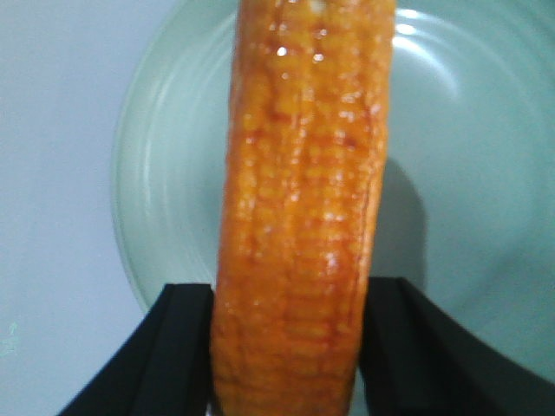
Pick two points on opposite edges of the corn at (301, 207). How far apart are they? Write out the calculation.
Actual span ≈ 3.3 cm
Opposite edges: (224, 201), (376, 213)
Span in pixels = √((376 - 224)² + (213 - 201)²) = 152 px
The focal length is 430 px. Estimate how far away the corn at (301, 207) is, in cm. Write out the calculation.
Depth = focal length × actual span / span in pixels = 430 × 3.3 / 152 = 9.3 cm
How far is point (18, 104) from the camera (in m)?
0.247
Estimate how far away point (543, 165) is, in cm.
14.8
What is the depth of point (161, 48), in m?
0.188
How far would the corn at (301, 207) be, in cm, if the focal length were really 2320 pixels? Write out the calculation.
Depth = focal length × actual span / span in pixels = 2320 × 3.3 / 152 = 50.4 cm
